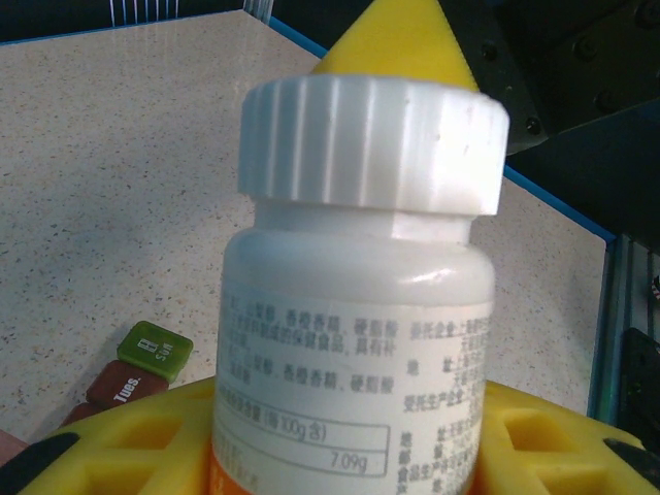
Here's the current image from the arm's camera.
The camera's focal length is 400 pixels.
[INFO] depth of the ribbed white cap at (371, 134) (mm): 52
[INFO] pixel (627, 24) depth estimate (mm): 97
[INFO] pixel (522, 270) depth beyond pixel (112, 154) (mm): 81
